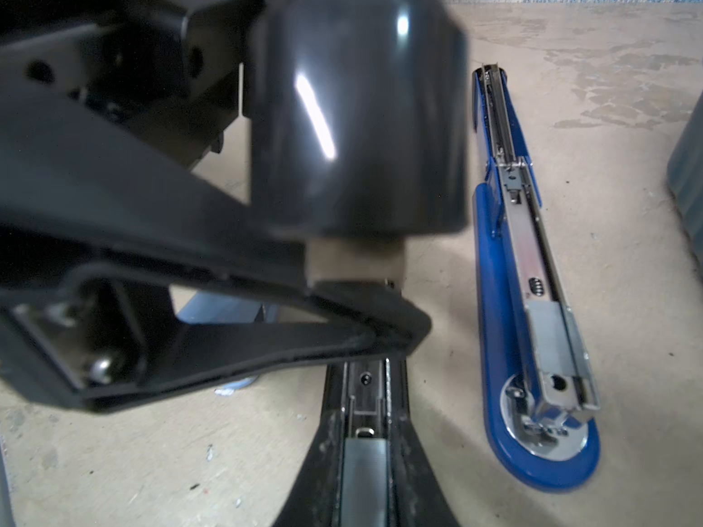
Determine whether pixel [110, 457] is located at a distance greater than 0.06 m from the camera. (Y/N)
Y

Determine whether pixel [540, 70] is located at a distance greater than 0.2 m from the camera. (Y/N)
Y

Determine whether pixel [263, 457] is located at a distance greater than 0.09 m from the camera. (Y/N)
Y

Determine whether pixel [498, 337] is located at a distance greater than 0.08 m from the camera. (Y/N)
Y

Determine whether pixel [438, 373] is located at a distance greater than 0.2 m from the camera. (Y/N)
N

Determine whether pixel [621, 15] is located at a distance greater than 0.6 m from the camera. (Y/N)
N

